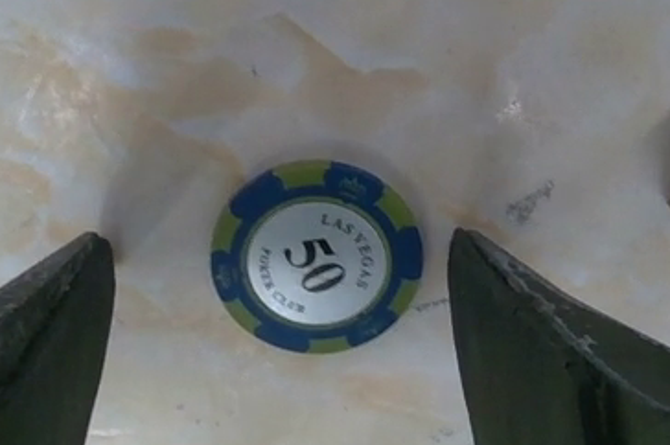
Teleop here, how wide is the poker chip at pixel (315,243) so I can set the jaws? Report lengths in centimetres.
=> 3.9 centimeters or so.
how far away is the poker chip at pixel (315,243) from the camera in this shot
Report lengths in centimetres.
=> The camera is 14.9 centimeters from the poker chip at pixel (315,243).
